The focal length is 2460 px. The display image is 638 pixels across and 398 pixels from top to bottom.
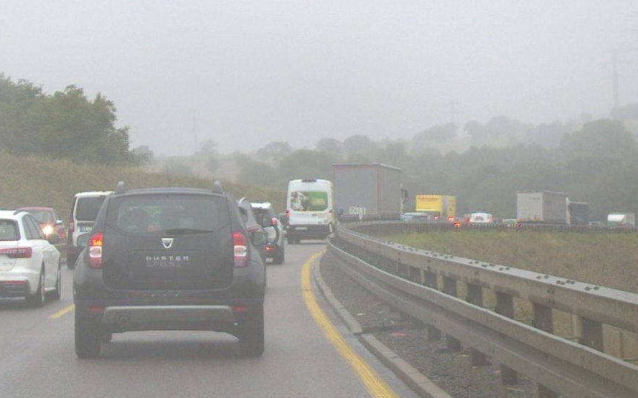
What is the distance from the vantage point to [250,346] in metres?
22.4

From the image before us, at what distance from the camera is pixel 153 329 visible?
904 inches

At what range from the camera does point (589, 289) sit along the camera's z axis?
14813 mm

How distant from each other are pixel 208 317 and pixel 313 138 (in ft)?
6.19

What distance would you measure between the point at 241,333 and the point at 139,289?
3.35 ft

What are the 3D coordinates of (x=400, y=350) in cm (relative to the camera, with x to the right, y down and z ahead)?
(75, 139, 2267)

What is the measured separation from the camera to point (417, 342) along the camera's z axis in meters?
23.7

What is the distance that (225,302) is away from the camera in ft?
72.9

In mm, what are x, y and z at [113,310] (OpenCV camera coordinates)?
(-1870, 1007, 22297)

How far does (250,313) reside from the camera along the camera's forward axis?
22215 millimetres

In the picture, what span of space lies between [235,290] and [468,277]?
6.98 ft

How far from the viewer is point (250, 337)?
2234 cm

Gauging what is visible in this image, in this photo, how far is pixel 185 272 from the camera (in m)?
22.2

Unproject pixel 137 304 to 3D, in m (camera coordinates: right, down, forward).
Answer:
(-1.65, 0.95, 22.25)

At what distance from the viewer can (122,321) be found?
22313 millimetres

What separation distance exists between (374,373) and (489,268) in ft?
5.52
